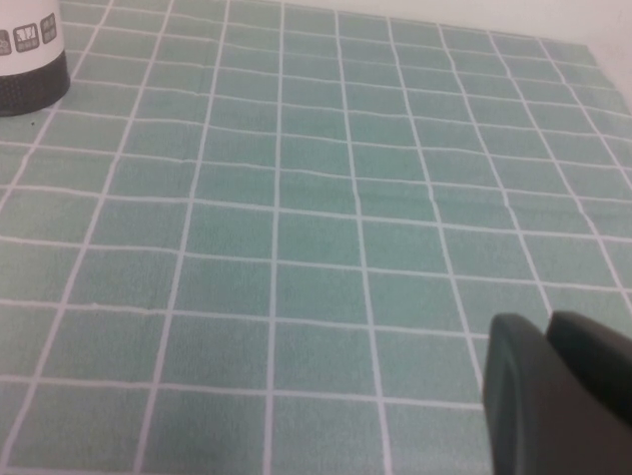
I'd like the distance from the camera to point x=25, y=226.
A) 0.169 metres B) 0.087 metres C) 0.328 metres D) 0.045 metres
C)
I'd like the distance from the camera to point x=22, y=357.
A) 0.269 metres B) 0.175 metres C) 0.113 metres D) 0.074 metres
A)
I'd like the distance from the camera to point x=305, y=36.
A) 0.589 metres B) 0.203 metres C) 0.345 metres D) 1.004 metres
A)
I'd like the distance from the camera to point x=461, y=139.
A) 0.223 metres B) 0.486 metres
B)
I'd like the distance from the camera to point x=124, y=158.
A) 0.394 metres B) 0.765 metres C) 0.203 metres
A)
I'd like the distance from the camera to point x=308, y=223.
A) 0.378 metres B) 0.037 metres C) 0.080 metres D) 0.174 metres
A)
